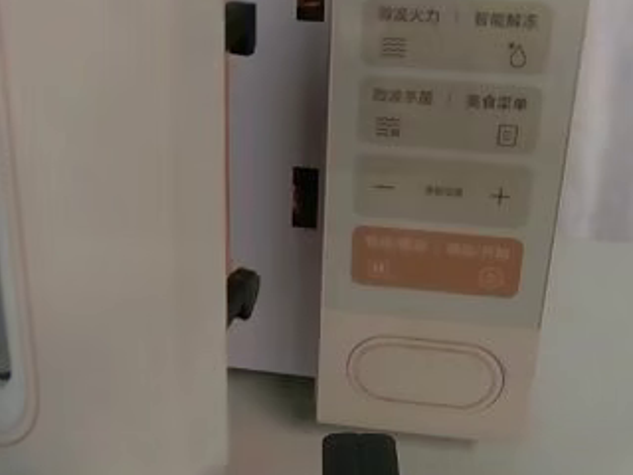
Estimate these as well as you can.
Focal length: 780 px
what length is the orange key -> about 5.7 cm
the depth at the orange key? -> about 27.1 cm
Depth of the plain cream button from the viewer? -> about 28.9 cm
